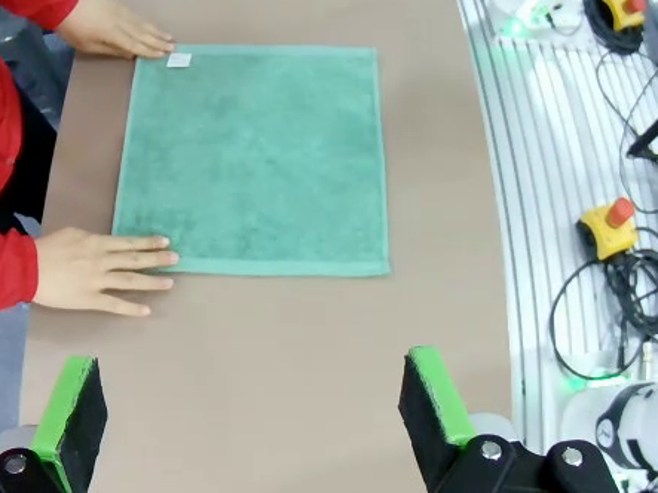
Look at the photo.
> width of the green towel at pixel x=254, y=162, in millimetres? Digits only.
347
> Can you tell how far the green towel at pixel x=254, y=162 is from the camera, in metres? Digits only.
0.697
